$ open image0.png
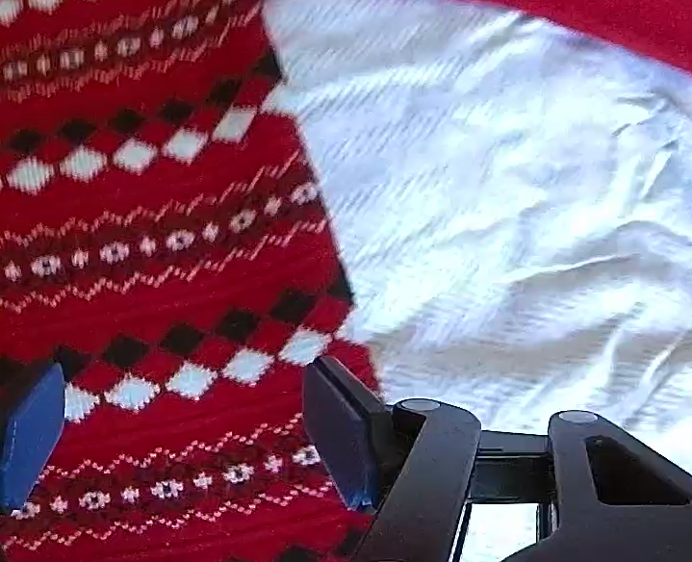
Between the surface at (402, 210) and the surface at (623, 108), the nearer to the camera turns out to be the surface at (402, 210).
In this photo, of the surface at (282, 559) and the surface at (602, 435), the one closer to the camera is the surface at (602, 435).
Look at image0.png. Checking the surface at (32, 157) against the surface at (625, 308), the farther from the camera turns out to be the surface at (625, 308).
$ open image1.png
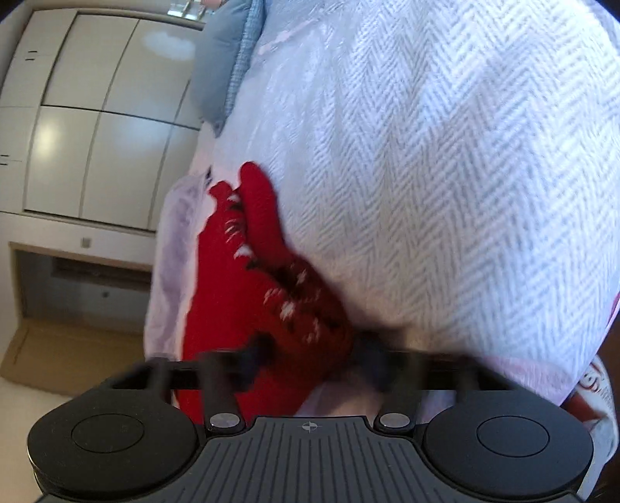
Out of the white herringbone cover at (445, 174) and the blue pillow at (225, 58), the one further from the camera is the blue pillow.
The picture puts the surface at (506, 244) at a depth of 3.4 in.
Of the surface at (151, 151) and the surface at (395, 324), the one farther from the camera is the surface at (151, 151).
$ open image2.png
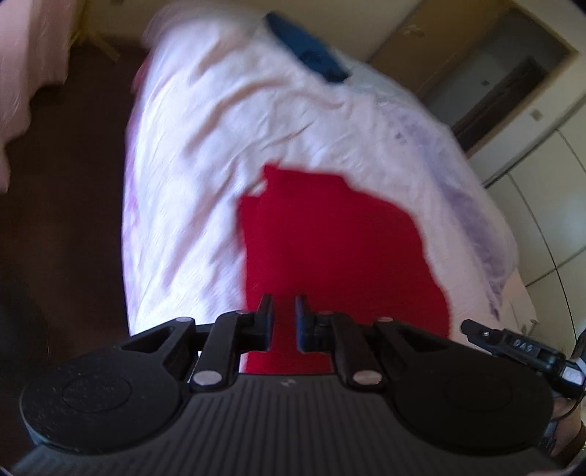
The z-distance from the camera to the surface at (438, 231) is 23.5 in.
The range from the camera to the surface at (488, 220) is 26.0 in.
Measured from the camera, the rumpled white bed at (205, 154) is 11.3 in away.
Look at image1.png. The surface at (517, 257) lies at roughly 3.3 in from the camera.
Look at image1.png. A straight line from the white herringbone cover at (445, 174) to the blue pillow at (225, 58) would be 26.8 in long.
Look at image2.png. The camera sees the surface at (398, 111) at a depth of 31.8 in.
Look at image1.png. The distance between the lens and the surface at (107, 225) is 79.0 in.
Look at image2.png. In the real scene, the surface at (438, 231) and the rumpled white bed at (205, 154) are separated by 22.0 in, point to point.
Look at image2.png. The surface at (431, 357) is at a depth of 2.5 in.
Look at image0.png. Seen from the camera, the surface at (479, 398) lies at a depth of 12.3 in.
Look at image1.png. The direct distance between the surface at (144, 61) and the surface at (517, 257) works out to 97.5 in.
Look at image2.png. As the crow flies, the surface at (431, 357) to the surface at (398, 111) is 36.7 in.
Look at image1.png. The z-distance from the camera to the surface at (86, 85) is 55.1 in.
